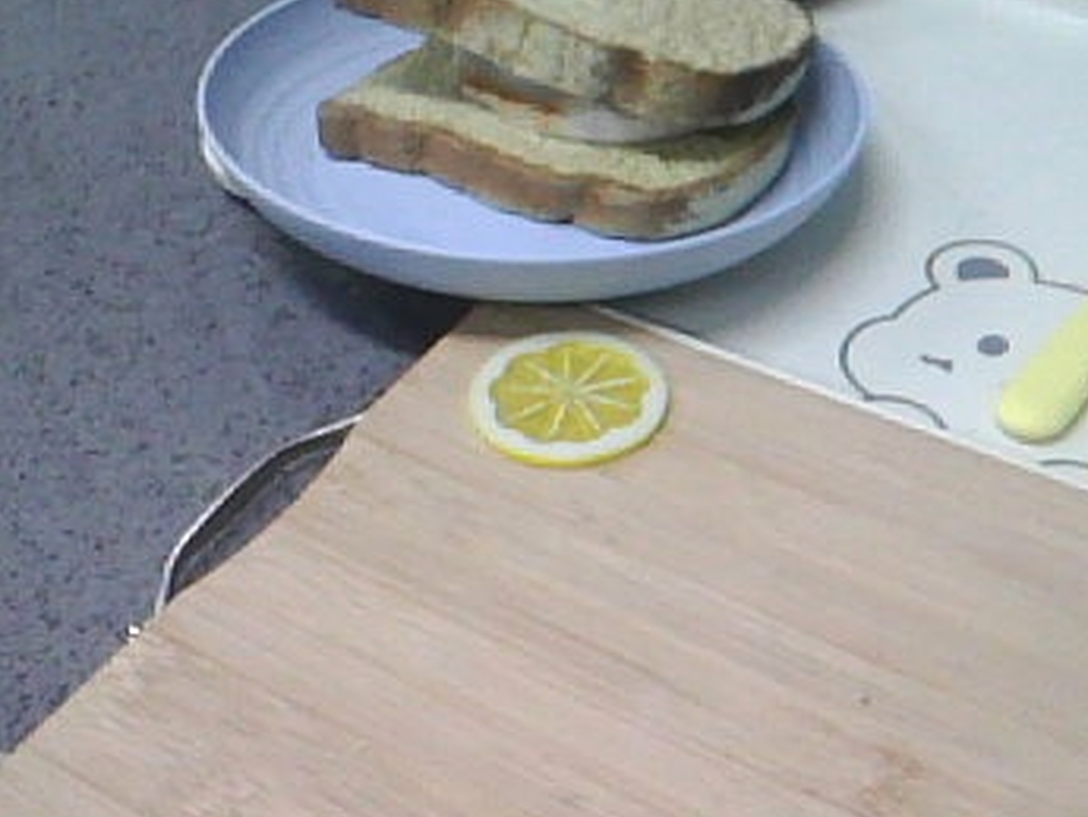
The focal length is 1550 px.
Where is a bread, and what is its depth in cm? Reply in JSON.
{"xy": [405, 118], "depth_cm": 52.3}
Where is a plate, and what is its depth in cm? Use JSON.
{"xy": [348, 228], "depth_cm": 47.2}
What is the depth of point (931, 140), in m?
0.56
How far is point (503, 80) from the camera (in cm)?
51.8
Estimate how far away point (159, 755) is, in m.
0.38
